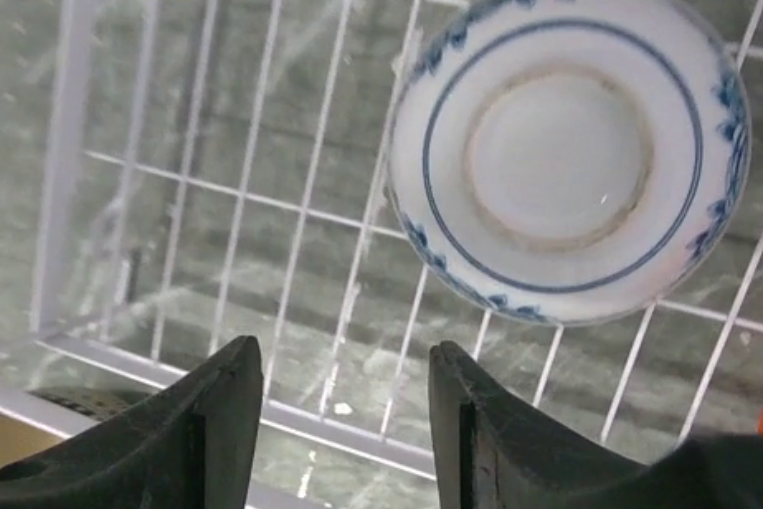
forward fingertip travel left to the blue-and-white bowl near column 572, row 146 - 52 millimeters
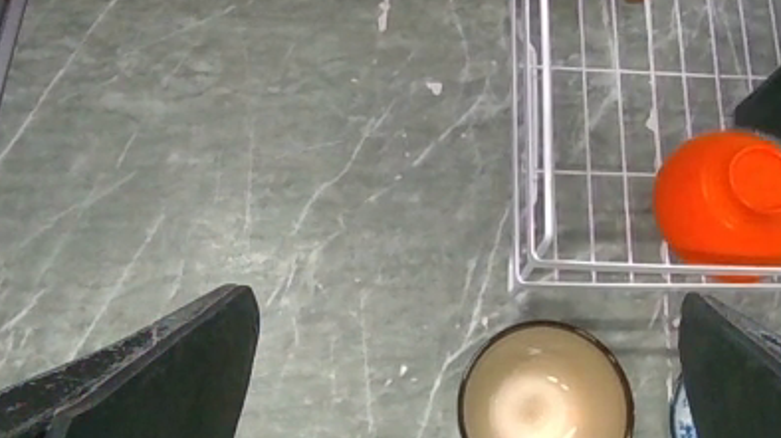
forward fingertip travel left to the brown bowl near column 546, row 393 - 168 millimeters
